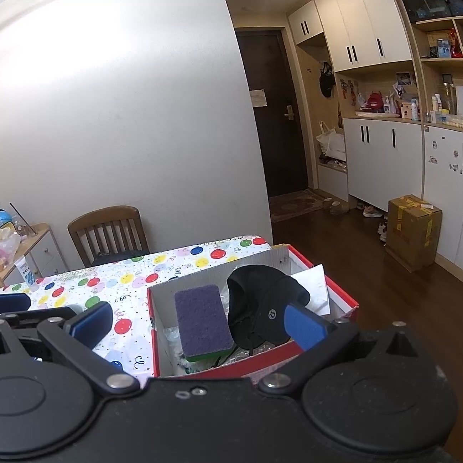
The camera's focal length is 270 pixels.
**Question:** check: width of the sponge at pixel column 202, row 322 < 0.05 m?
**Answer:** No.

